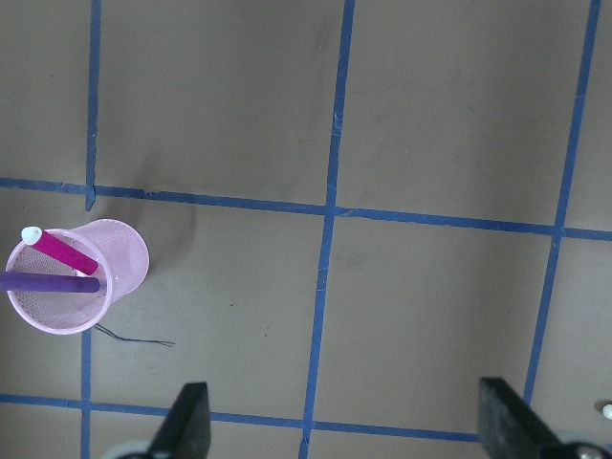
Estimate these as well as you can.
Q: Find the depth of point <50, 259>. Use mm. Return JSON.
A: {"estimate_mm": 415}
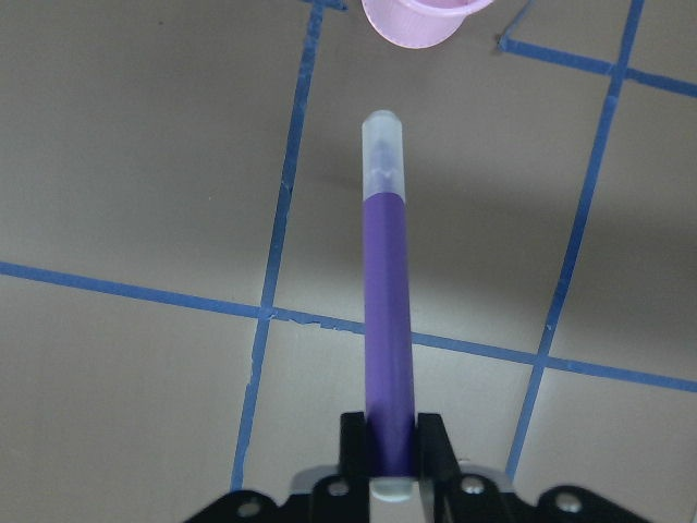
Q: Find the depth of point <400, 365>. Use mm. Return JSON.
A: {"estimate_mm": 162}
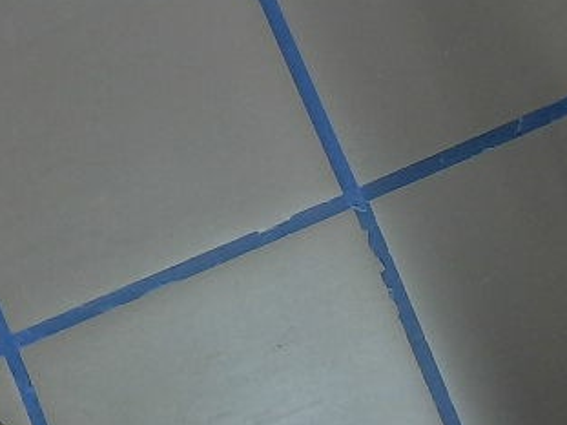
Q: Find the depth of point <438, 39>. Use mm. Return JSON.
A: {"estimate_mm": 497}
